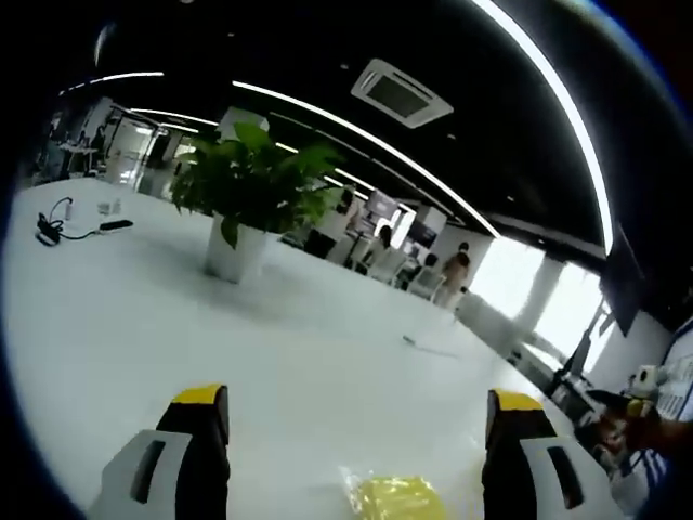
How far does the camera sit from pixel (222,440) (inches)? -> The camera is 2.6 in from pixel (222,440).
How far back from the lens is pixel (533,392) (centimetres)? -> Approximately 62.0 cm.
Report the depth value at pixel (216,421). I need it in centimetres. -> Its depth is about 6.8 cm.
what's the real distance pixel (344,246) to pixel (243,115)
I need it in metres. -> Roughly 3.961 m.
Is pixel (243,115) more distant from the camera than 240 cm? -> Yes
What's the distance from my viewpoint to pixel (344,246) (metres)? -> Roughly 3.212 m.
